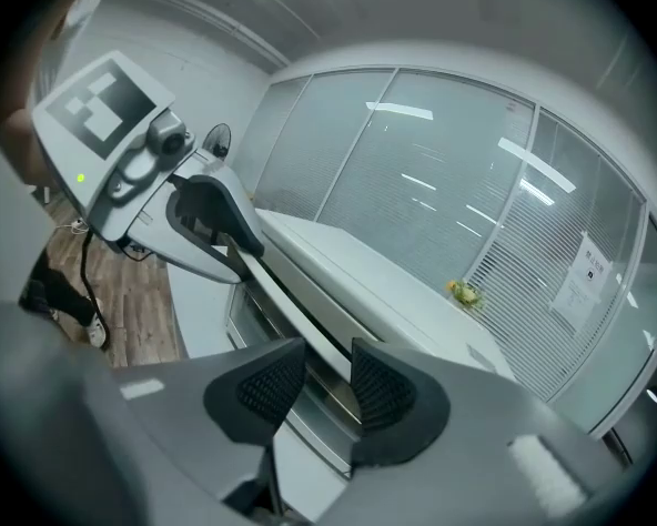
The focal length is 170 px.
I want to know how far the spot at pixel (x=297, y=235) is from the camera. 207 mm
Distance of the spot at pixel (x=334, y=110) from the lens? 1190 mm
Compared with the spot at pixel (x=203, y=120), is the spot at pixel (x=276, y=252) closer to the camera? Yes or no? Yes
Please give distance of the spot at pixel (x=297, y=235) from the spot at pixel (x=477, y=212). 1011 mm
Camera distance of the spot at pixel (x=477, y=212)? 707 mm
